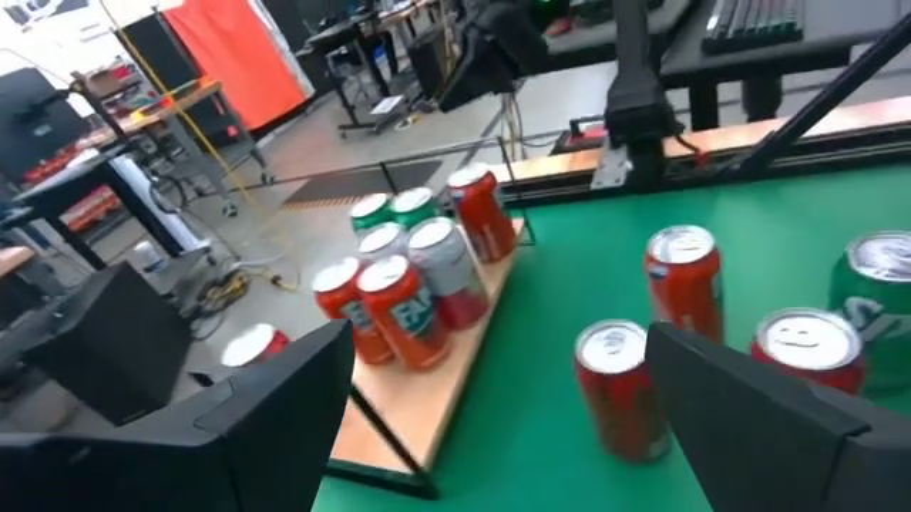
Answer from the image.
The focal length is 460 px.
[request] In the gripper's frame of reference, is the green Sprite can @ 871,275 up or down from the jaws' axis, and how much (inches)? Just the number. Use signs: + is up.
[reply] -2.5
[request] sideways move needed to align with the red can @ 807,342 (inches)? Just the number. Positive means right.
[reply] 8.5
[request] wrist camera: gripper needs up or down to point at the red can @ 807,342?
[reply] down
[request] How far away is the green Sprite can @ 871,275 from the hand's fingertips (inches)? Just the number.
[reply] 13.6
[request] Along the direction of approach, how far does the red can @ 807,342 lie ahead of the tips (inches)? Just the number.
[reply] 6.5
